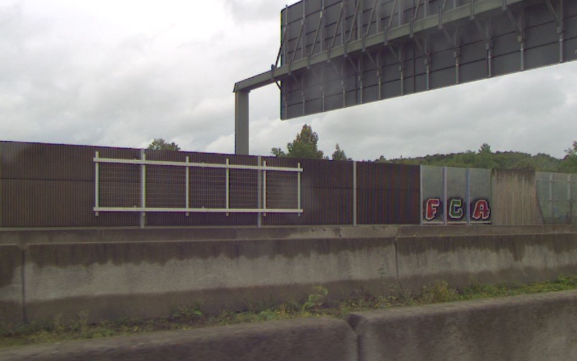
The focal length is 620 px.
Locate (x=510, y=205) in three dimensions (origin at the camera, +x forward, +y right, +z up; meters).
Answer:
(39.83, 13.49, -1.50)

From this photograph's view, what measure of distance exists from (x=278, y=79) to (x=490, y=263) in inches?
733

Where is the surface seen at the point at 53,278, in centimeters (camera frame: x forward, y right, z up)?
(723, -281, -113)

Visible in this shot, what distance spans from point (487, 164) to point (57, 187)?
2623 centimetres

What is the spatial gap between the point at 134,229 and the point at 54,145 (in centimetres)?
453

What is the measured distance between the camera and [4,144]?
23.0 m

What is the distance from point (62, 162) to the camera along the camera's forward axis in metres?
24.3

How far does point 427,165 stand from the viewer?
36.9 meters

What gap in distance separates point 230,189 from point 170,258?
2080 centimetres

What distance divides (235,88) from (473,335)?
92.7 ft

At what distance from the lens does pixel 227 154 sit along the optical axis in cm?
2878

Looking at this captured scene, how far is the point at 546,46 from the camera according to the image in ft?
61.1

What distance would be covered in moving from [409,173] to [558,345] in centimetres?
3249

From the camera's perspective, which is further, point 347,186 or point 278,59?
point 347,186

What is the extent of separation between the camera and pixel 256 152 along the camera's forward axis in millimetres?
29873

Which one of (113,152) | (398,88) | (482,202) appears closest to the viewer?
(398,88)

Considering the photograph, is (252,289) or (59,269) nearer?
(59,269)

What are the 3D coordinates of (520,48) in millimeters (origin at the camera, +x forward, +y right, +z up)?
(19122, 6732, 3692)

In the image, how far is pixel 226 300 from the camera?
844 cm

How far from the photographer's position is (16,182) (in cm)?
2324

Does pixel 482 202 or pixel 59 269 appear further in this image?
pixel 482 202

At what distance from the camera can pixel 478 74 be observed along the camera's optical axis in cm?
2032

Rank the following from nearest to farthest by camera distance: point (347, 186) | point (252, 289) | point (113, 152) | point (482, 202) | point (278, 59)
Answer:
point (252, 289), point (113, 152), point (278, 59), point (347, 186), point (482, 202)
